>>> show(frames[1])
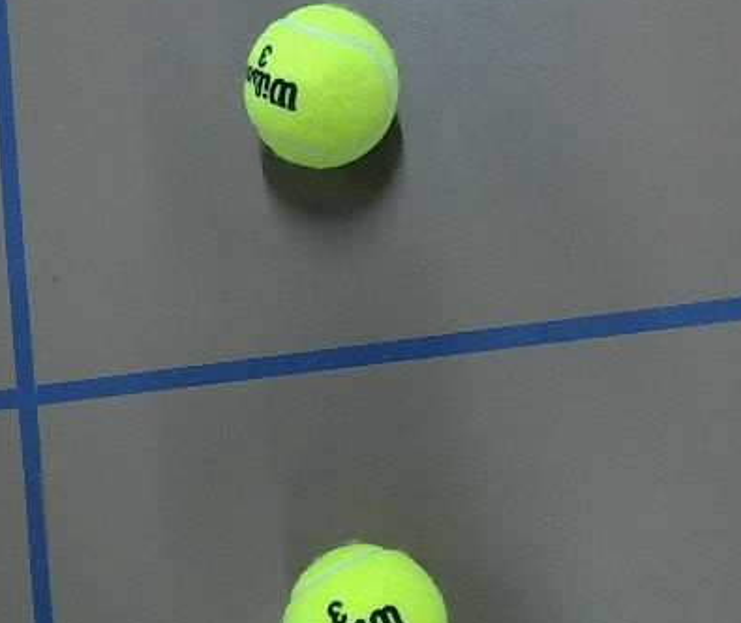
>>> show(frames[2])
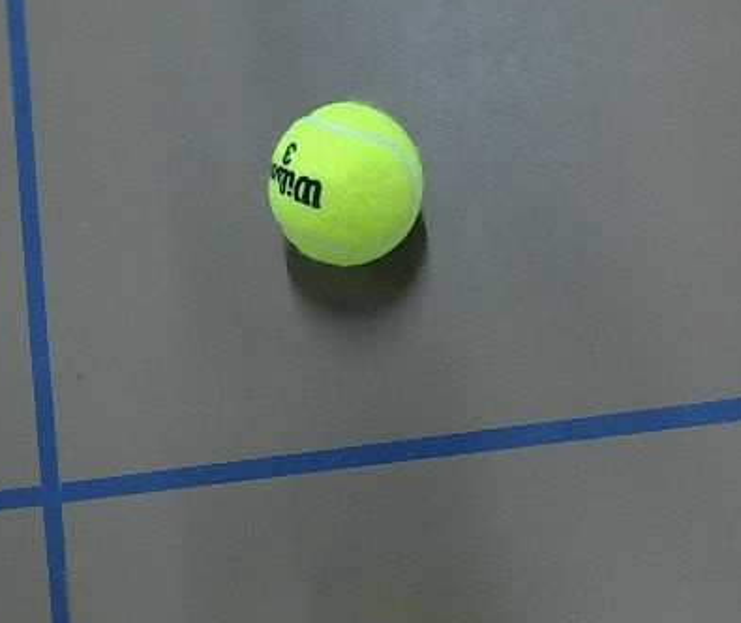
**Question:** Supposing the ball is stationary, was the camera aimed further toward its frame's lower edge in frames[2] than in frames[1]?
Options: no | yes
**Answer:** no

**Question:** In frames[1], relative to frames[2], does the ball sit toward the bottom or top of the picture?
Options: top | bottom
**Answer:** top

